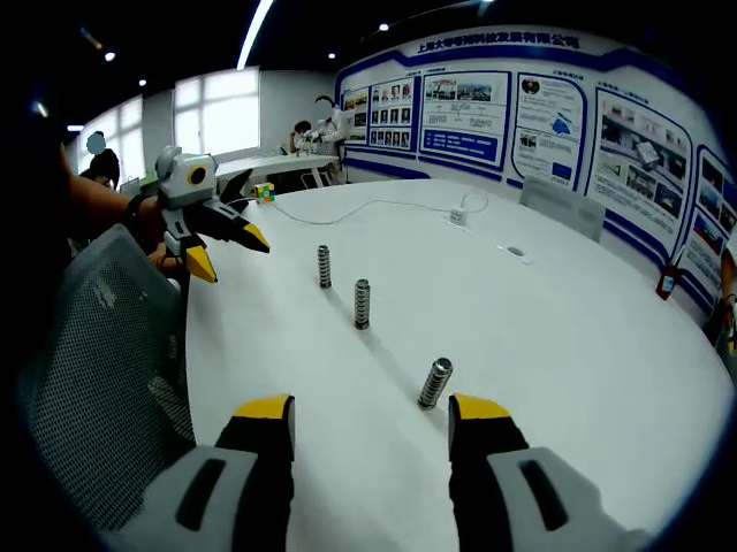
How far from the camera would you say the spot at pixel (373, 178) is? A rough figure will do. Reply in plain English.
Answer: Around 367 centimeters.
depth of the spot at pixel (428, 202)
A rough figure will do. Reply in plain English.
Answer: The spot at pixel (428, 202) sits about 71 centimeters away.
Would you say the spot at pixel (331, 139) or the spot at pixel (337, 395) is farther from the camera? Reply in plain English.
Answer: The spot at pixel (331, 139) lies farther out.
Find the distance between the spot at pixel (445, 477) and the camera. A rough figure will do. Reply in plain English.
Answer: The depth is 13 centimeters.
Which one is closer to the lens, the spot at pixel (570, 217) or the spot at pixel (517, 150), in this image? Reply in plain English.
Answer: The spot at pixel (570, 217) is in front.
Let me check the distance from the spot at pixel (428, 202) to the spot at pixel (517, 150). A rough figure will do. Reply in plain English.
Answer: It comes to 173 centimeters.
